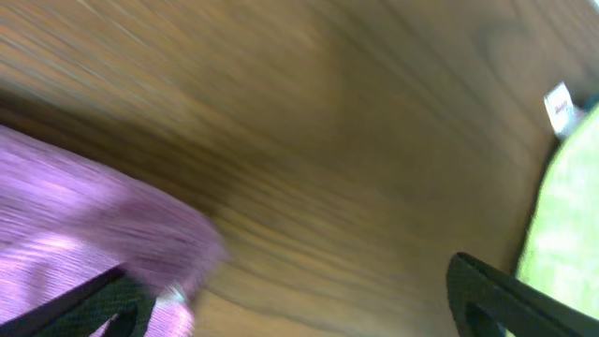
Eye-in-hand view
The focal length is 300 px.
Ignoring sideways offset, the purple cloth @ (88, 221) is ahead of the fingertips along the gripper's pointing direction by 33 millimetres.
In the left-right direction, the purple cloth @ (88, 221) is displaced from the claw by 87 millimetres to the left.
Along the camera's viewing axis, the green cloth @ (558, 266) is 242 millimetres out.
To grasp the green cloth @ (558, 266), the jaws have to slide right.
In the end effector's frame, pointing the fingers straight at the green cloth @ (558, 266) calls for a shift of 210 millimetres to the right and 102 millimetres down.
